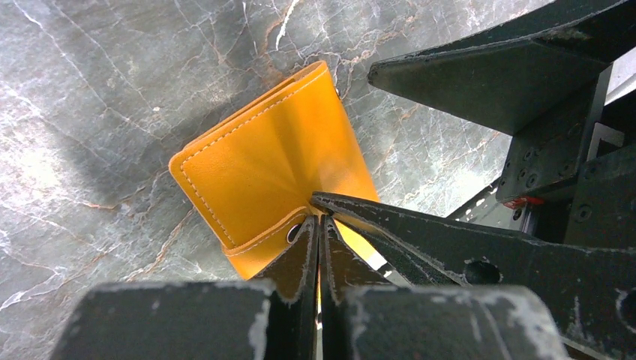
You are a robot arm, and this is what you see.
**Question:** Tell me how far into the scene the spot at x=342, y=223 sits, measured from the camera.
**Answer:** approximately 14.6 centimetres

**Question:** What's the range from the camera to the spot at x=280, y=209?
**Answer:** approximately 13.6 centimetres

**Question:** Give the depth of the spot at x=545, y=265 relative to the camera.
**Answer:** approximately 7.5 centimetres

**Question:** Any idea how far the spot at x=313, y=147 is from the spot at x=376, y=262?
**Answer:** approximately 10.6 centimetres

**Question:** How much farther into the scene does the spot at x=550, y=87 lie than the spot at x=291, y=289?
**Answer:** approximately 5.3 centimetres

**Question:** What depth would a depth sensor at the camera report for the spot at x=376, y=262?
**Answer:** approximately 21.1 centimetres

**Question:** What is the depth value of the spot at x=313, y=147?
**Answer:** approximately 13.9 centimetres

